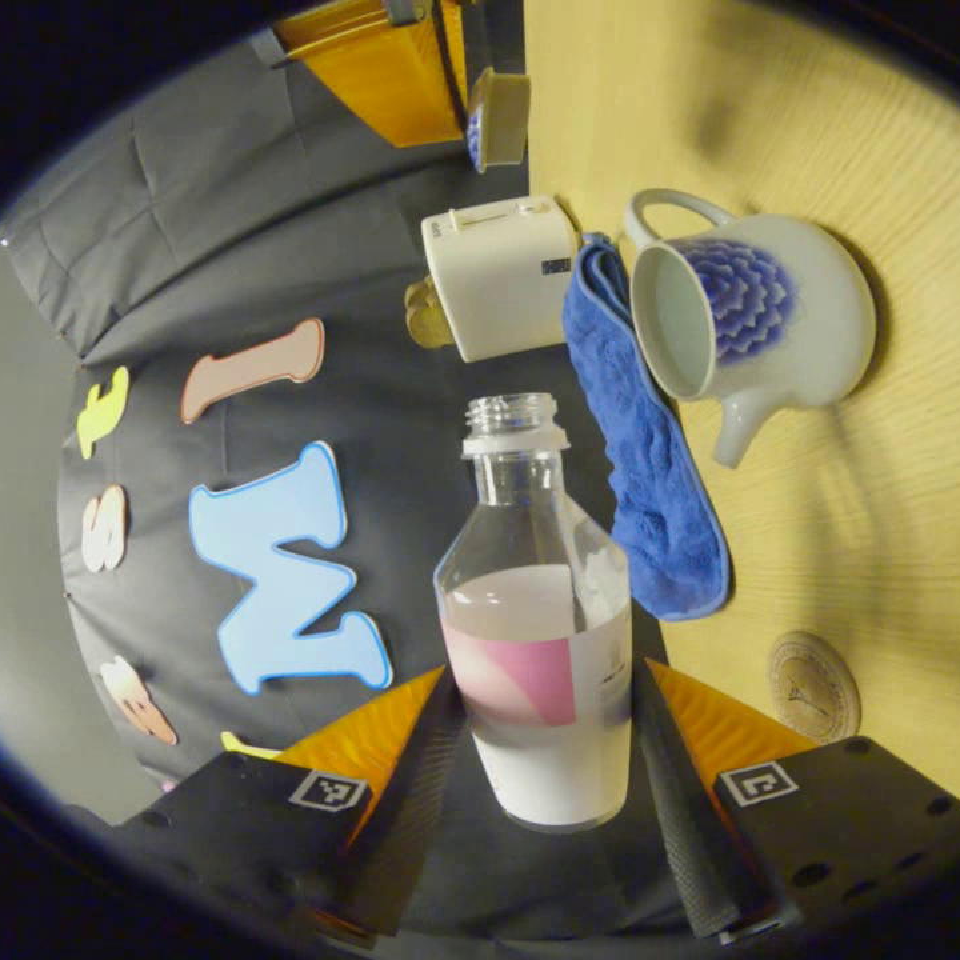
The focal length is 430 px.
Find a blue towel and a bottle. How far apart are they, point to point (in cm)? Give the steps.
Blue towel: pixel (668, 535), depth ≈ 34.3 cm
Bottle: pixel (532, 575), depth ≈ 10.3 cm
Gap in the image plane ≈ 11.7 cm
Depth gap = 34.3 - 10.3 = 24.0 cm
Straight-line distance = √(gap in the image plane² + depth gap²) = √(11.7² + 24.0²) = 26.7 cm
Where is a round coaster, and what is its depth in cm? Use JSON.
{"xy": [816, 698], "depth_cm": 19.3}
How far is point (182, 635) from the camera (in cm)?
51.4
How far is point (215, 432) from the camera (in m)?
0.579
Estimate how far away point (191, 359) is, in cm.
61.3
